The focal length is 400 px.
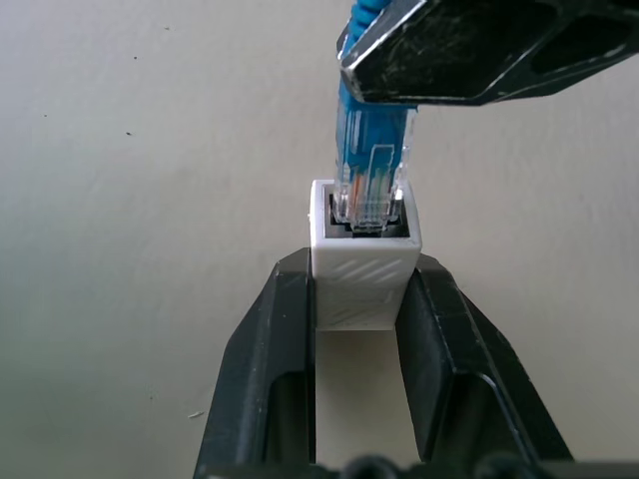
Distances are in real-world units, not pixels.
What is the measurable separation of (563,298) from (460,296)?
55 millimetres

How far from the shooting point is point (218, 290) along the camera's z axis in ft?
0.332

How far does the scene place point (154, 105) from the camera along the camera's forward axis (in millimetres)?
122

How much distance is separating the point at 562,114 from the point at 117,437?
16.4cm

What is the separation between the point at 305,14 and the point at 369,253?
10.9 centimetres

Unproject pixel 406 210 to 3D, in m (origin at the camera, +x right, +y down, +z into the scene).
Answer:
(0.017, -0.006, 0.076)

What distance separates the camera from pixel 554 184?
0.406 ft

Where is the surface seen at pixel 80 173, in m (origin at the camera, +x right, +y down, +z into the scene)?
(-0.068, -0.019, 0.112)

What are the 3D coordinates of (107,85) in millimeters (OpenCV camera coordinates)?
(-68, -50, 124)

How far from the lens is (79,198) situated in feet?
0.357

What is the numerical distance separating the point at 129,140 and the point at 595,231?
14.4 centimetres

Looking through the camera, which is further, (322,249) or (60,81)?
(60,81)

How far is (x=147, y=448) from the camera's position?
87 millimetres

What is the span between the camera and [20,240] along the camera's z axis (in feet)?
0.337

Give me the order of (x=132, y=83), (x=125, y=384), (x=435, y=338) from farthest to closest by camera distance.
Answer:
(x=132, y=83) > (x=125, y=384) > (x=435, y=338)

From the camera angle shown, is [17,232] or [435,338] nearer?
[435,338]

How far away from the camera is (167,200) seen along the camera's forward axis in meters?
0.110

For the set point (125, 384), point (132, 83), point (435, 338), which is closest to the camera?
point (435, 338)

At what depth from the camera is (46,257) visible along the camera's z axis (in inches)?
4.01

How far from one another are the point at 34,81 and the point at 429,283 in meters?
0.133

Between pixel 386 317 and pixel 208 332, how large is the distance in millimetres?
44

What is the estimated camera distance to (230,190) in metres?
0.113
